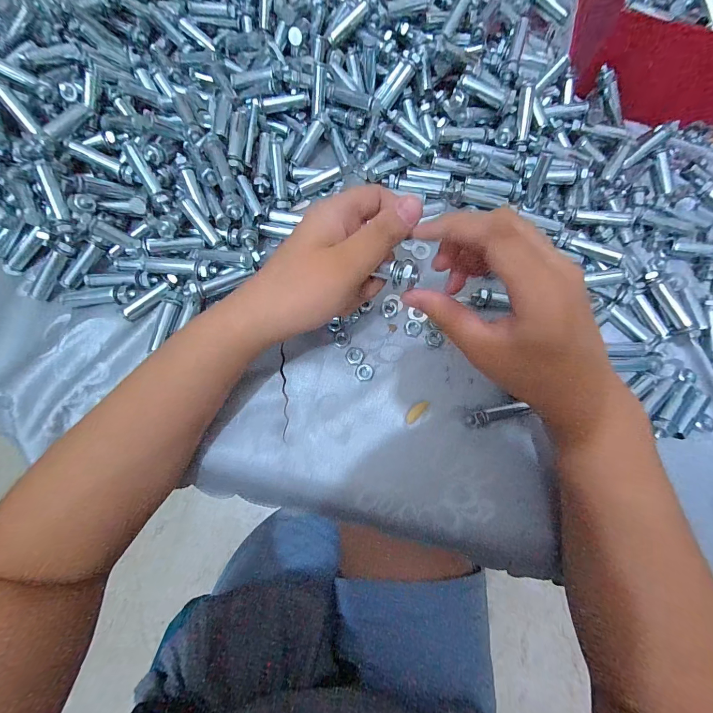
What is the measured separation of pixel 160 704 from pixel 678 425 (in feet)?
1.73

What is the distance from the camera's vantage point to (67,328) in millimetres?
260

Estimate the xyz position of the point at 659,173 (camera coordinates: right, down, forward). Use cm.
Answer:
(27.7, -16.7, 30.8)

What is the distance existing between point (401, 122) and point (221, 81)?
0.17 meters

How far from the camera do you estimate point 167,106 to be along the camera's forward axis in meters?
0.28

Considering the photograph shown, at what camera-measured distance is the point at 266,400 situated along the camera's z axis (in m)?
0.25

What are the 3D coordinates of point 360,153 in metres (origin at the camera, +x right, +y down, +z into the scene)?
(0.004, -0.181, 0.300)

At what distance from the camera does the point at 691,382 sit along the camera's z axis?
26.2 centimetres

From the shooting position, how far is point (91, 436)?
0.632 ft

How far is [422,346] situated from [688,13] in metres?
0.38

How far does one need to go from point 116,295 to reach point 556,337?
11.66 inches

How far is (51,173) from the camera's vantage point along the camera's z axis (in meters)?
0.25

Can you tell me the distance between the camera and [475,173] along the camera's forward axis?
29.4 centimetres

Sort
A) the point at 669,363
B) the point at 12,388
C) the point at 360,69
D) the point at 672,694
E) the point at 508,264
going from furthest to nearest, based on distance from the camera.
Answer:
the point at 360,69 → the point at 669,363 → the point at 12,388 → the point at 672,694 → the point at 508,264

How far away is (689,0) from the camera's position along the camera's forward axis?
301 millimetres

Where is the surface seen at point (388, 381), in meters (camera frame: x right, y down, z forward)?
(0.025, 0.019, 0.261)

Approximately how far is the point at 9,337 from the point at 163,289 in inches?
4.74

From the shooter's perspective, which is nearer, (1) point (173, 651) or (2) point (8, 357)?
(2) point (8, 357)

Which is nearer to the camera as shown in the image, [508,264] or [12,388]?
[508,264]

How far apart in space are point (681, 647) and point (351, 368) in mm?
243

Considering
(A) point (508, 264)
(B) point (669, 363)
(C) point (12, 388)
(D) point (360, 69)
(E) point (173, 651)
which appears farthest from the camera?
(E) point (173, 651)

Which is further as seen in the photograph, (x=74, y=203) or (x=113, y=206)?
(x=113, y=206)

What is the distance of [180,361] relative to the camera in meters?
0.19
